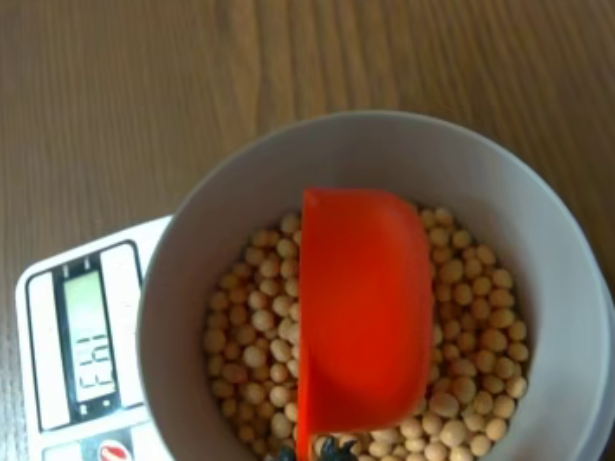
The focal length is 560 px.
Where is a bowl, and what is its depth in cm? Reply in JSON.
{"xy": [407, 153], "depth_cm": 16.5}
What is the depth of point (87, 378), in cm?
22.2
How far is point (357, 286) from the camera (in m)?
0.12
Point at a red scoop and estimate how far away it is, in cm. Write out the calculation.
Position in the image: (364, 245)
Edges: (364, 431), (367, 192)
Size in the image = √((367 − 364)² + (431 − 192)²) = 239 px
Real size ≈ 5.7 cm
Distance from the camera = focal length × real size ÷ size in the image = 560 × 5.7 ÷ 239 = 13.4 cm
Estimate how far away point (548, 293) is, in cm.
15.4
